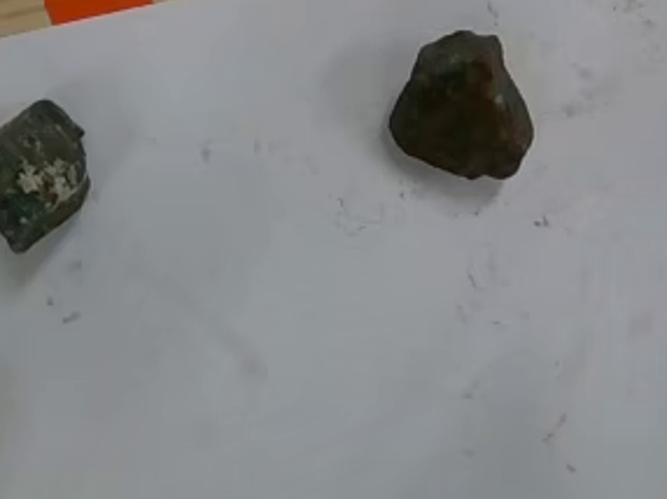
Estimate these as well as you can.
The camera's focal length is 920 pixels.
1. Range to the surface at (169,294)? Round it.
Its depth is about 18 cm.
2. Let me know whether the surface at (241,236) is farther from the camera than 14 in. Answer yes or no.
no
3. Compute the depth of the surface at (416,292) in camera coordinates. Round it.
18 cm or so.
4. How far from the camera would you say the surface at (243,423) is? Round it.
The surface at (243,423) sits about 18 cm away.
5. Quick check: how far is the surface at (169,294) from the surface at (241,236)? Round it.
roughly 2 cm
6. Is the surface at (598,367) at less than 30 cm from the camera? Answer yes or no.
yes
